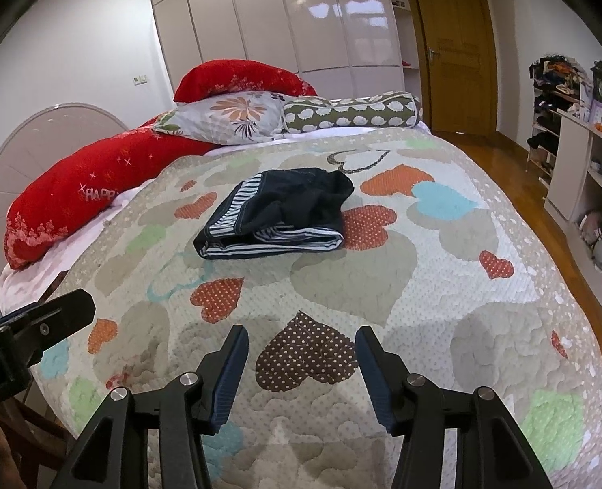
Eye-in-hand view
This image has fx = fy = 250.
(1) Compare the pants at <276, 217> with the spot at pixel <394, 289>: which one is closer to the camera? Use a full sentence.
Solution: Out of the pants at <276, 217> and the spot at pixel <394, 289>, closest to the camera is the spot at pixel <394, 289>.
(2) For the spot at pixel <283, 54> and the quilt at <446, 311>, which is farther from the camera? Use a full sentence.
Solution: Of the pair the spot at pixel <283, 54> and the quilt at <446, 311>, the one farther out is the spot at pixel <283, 54>.
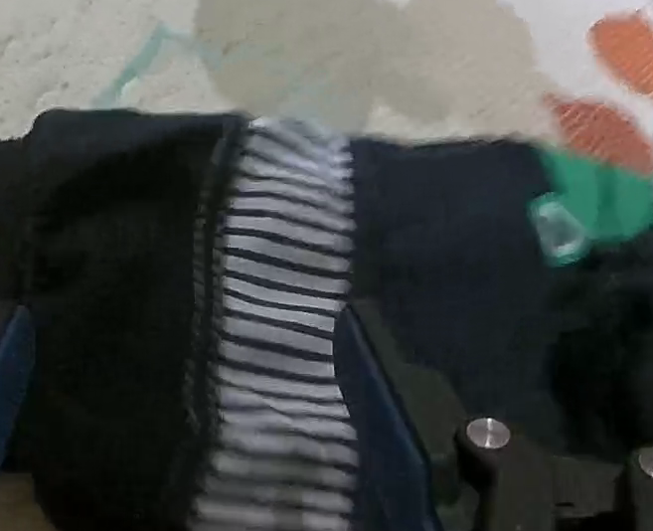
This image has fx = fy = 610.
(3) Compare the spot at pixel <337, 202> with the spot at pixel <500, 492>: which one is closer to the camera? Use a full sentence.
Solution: Out of the spot at pixel <337, 202> and the spot at pixel <500, 492>, closest to the camera is the spot at pixel <500, 492>.
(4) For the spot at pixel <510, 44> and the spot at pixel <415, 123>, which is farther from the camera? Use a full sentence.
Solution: Of the pair the spot at pixel <510, 44> and the spot at pixel <415, 123>, the one farther out is the spot at pixel <510, 44>.
